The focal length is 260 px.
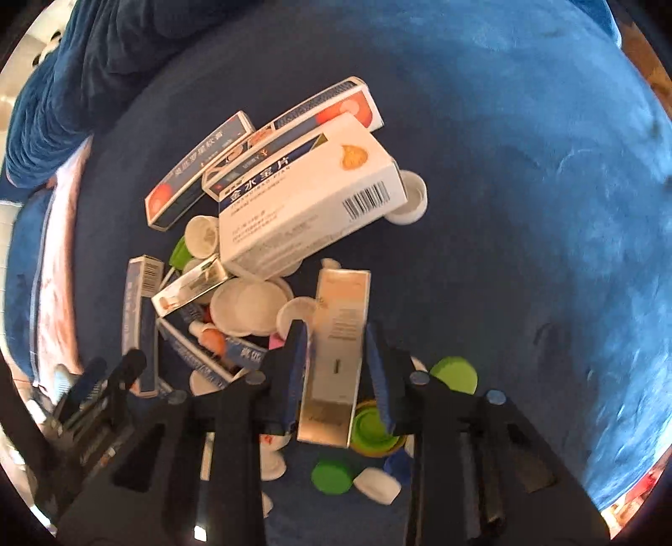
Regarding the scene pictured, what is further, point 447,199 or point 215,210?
point 215,210

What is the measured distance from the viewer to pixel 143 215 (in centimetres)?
23.7

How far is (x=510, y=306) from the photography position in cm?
13.1

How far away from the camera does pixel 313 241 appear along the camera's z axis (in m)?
0.139

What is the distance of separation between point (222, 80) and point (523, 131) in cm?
31.8

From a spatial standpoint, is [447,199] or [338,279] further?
[447,199]

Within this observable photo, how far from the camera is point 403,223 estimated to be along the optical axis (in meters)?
0.156

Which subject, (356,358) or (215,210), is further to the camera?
(215,210)

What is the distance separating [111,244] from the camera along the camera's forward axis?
0.257m

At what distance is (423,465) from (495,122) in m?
0.212

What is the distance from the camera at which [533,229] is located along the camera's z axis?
131 mm

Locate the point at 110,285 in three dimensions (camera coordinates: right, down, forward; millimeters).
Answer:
(-293, 24, 247)

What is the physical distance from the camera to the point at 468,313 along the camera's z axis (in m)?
0.139

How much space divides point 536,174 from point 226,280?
230mm

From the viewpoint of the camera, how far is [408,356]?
9.0 cm

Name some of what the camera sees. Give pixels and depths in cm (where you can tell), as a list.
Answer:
- dark blue velvet cushion (525, 210): 13.4 cm
- slim beige-and-gold carton (338, 357)
- barcode (367, 201): 12.8 cm

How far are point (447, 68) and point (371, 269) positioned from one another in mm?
191

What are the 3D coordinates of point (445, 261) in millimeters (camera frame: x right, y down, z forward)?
(69, -4, 147)
